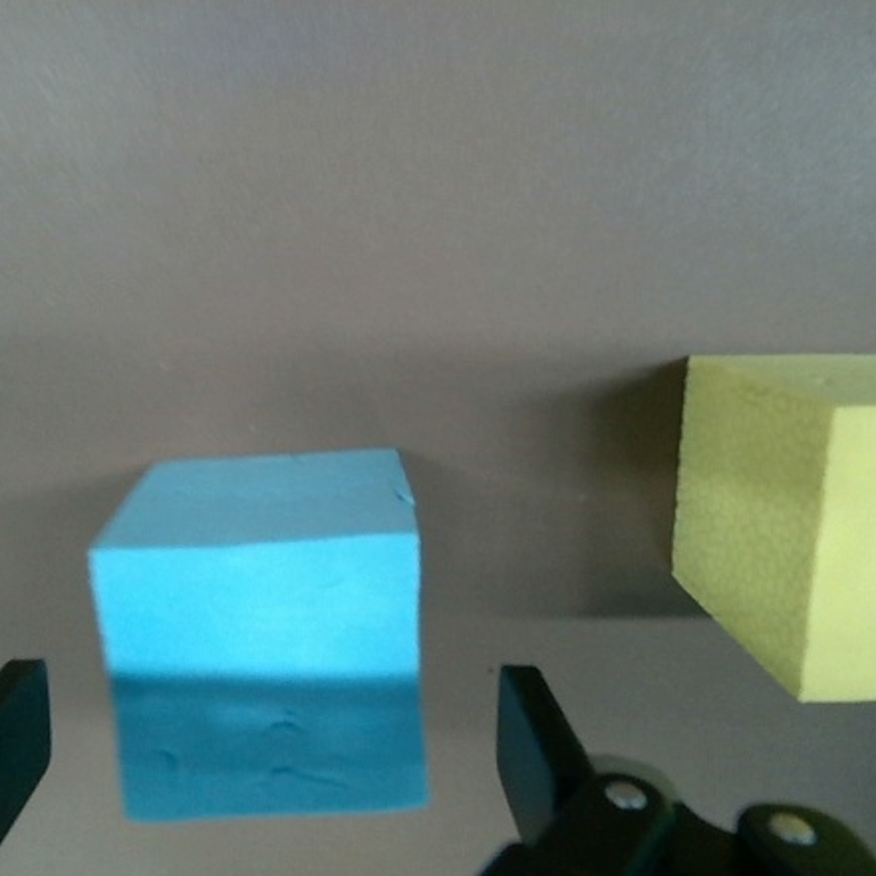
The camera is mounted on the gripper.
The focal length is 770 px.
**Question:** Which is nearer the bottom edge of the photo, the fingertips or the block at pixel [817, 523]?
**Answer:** the fingertips

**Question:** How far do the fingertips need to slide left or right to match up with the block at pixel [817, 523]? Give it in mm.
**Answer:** right by 98

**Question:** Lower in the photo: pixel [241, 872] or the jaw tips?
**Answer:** pixel [241, 872]

